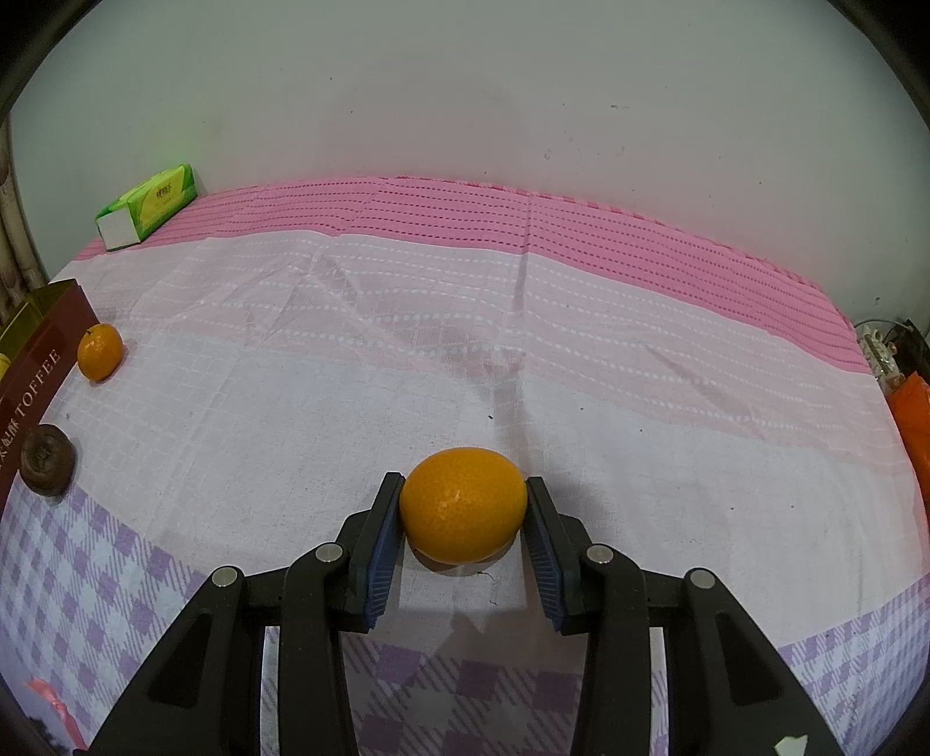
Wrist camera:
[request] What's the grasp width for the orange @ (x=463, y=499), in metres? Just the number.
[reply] 0.037
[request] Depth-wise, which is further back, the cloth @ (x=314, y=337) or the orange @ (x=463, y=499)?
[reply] cloth
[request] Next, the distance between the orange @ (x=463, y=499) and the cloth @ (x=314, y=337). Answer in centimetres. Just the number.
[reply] 12.5
